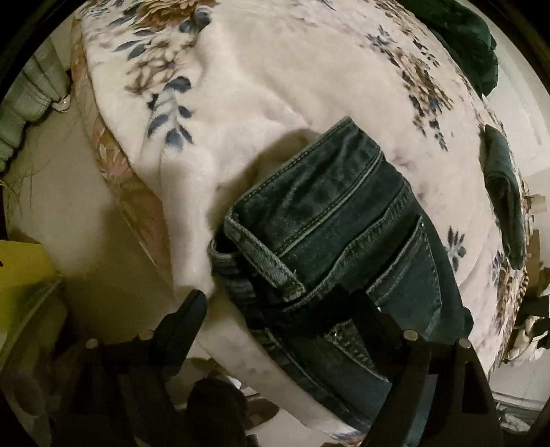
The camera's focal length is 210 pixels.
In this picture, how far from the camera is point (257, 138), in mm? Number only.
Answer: 148
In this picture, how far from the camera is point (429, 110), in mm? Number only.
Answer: 206
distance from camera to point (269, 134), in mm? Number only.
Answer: 151
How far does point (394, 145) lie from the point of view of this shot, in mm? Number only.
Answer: 181
